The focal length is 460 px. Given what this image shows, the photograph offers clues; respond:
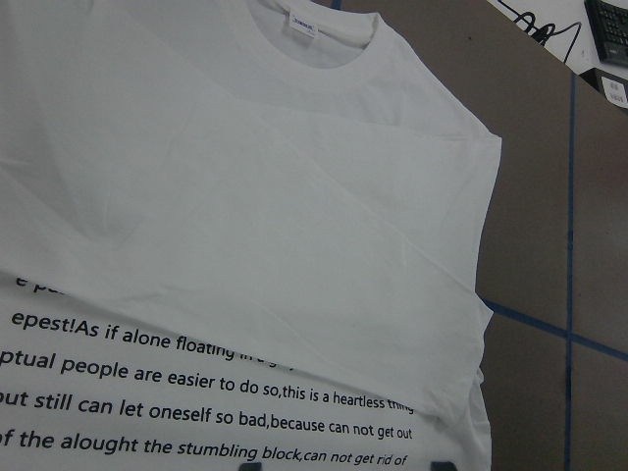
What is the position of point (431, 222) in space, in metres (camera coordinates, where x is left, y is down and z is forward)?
(-0.118, -0.016, 0.463)

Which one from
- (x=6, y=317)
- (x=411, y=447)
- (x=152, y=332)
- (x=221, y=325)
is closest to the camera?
(x=6, y=317)

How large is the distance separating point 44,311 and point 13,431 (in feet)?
0.226

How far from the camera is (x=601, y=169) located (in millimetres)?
676

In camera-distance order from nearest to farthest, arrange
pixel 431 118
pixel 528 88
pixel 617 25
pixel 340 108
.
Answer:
pixel 340 108 → pixel 431 118 → pixel 528 88 → pixel 617 25

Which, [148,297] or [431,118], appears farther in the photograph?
[431,118]

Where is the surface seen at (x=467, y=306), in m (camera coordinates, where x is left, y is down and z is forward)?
(-0.154, 0.069, 0.461)

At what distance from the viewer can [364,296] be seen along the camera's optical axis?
15.86 inches

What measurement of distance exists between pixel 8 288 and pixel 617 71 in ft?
3.915

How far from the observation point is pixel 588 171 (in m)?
0.653

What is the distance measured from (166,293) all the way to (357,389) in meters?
0.178

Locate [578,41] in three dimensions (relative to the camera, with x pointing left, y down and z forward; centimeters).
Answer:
(-54.0, -40.2, 92.9)

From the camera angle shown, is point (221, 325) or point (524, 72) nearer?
point (221, 325)

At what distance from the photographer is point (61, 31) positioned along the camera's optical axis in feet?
1.035

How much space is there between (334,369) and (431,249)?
161mm

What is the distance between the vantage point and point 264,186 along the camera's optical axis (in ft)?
1.227

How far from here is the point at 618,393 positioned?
58.6 centimetres

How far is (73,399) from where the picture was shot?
0.276 m

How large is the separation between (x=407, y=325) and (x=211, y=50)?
0.293 meters

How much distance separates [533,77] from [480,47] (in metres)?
0.107

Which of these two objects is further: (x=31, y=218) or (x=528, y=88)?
(x=528, y=88)

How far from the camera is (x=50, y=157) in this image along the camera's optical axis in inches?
11.64

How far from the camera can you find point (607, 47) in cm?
97.0
